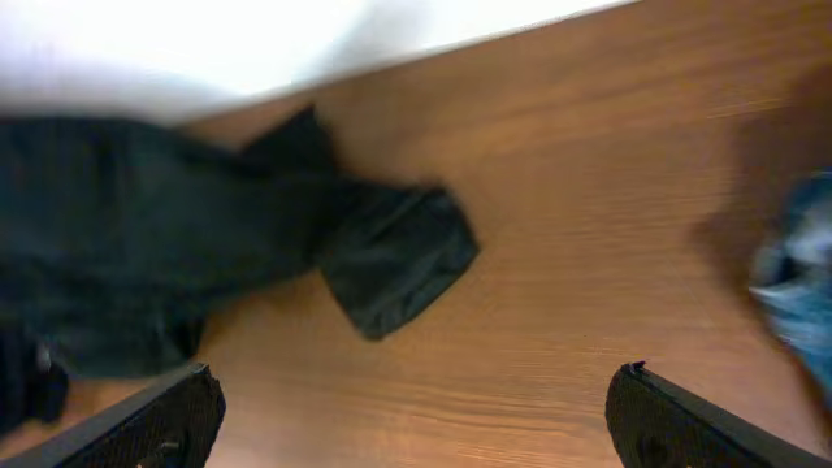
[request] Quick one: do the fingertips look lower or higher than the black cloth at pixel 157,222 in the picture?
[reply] lower
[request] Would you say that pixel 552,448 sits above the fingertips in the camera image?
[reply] no
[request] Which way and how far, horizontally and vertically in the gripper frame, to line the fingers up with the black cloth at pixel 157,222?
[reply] left by 23.9 centimeters; down by 8.3 centimeters
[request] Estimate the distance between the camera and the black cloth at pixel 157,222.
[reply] about 39.1 centimeters
